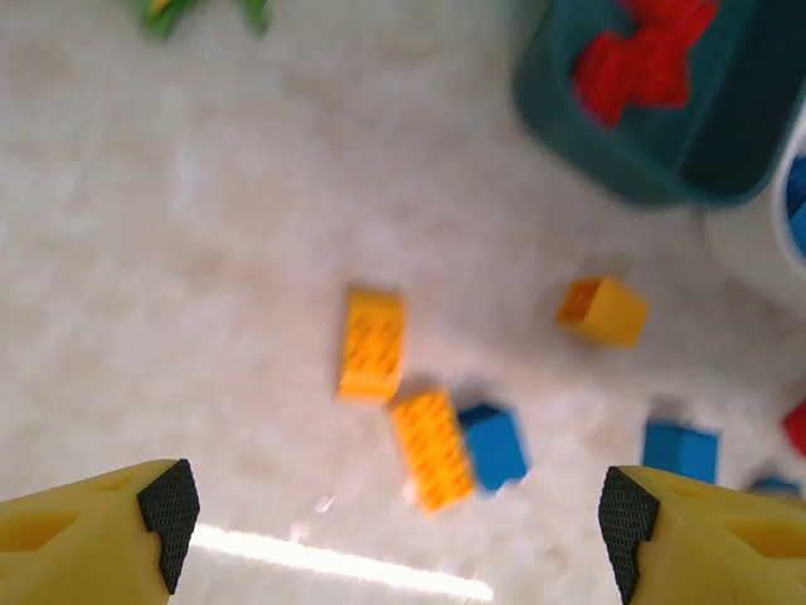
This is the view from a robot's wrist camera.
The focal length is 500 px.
To bring the tool in line with the yellow lego located at x=426, y=425, nudge it right.
The Euclidean distance from the gripper fingertips to the blue brick located at x=488, y=427 is 8 inches.
In this image, the red lego located at x=796, y=419 sits on the gripper's right.
Horizontally, the white container located at x=751, y=238 is offset from the gripper to the right.
